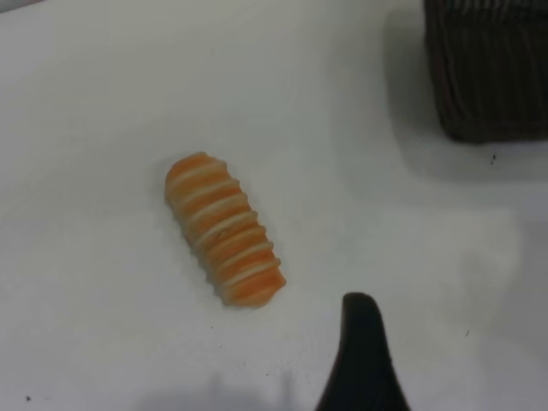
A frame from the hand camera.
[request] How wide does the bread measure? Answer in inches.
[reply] roughly 2.6 inches
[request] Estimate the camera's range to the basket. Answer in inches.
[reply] roughly 22.0 inches
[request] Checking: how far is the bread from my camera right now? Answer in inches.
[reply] roughly 17.3 inches
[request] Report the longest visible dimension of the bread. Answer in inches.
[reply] roughly 5.8 inches
